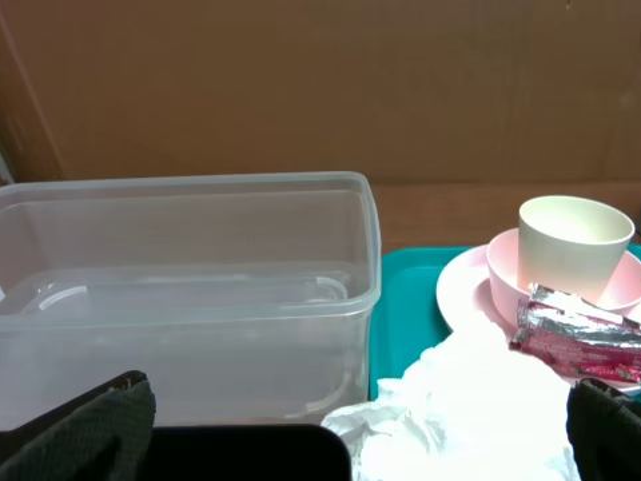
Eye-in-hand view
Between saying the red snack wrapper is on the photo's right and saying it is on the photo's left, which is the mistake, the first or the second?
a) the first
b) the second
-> b
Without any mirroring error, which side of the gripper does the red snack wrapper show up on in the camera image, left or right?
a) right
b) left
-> a
